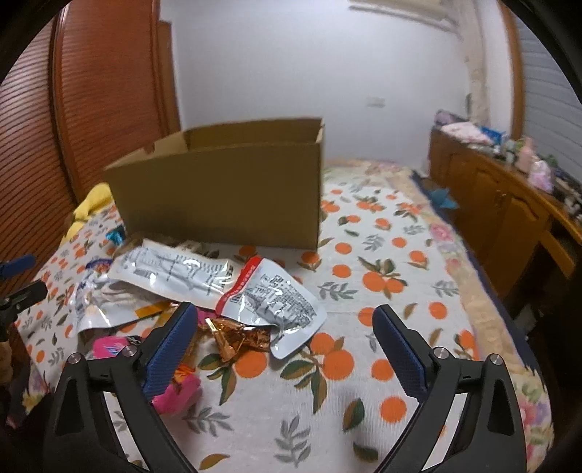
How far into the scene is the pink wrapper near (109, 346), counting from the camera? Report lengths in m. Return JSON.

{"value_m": 0.11}

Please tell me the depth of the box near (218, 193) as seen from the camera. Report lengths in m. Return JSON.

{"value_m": 0.23}

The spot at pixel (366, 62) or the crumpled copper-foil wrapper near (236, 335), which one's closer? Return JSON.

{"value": "crumpled copper-foil wrapper near (236, 335)"}

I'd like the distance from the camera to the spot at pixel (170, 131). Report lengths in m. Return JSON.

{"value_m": 1.15}

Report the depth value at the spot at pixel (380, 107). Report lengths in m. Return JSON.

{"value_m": 1.65}

